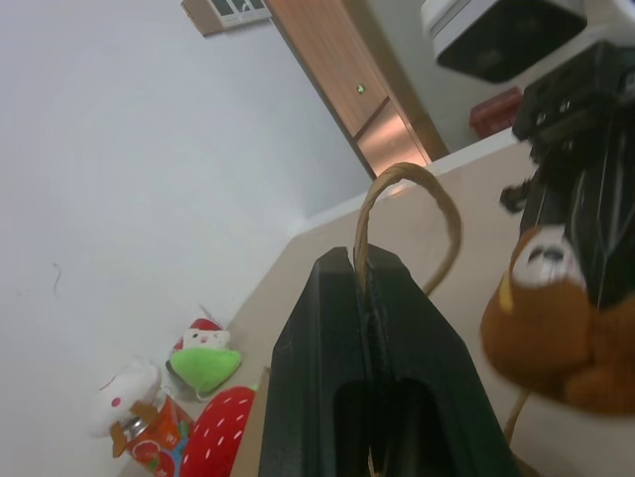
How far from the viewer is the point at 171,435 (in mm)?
389

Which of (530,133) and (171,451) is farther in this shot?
(171,451)

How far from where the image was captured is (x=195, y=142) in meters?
0.801

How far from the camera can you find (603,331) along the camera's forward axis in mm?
105

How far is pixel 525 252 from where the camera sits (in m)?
0.128

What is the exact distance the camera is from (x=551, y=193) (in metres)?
0.145

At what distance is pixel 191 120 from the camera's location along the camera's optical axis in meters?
0.807

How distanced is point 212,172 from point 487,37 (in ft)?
2.384

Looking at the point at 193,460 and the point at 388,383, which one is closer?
the point at 388,383

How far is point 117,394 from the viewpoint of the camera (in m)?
0.386

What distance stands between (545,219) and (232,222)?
71.0cm

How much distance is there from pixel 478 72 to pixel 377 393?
0.439 feet

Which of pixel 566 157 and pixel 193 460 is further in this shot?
pixel 193 460

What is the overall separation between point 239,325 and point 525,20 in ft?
2.072

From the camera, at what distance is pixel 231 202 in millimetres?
812

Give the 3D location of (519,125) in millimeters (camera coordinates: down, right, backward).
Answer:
(-49, 85, -164)

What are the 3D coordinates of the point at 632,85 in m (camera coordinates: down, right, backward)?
(-0.054, 0.109, -0.134)

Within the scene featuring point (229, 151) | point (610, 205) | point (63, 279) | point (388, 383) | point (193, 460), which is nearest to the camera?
point (388, 383)

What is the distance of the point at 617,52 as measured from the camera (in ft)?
0.456

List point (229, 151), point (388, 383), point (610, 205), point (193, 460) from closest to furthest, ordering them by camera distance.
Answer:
point (388, 383), point (610, 205), point (193, 460), point (229, 151)

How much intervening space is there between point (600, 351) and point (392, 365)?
8.0 centimetres

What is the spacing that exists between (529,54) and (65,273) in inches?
23.78

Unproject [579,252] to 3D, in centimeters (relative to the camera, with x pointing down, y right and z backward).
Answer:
(0.4, 7.9, -11.7)
